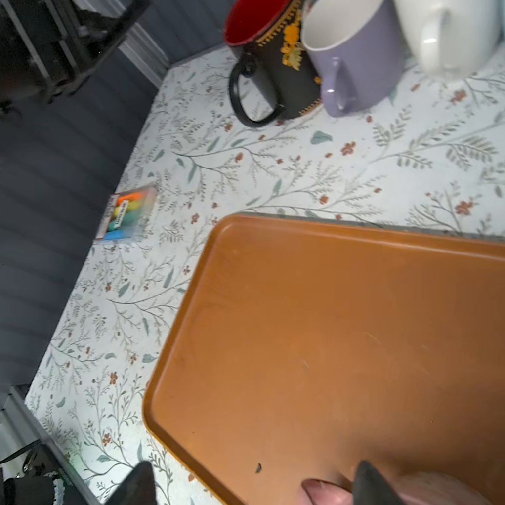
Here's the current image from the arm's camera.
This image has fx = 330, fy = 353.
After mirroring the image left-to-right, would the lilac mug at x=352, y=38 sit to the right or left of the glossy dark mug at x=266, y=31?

Left.

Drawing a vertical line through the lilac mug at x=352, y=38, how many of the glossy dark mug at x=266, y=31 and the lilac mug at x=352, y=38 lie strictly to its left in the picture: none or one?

One.

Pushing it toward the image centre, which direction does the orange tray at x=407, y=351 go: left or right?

Left.

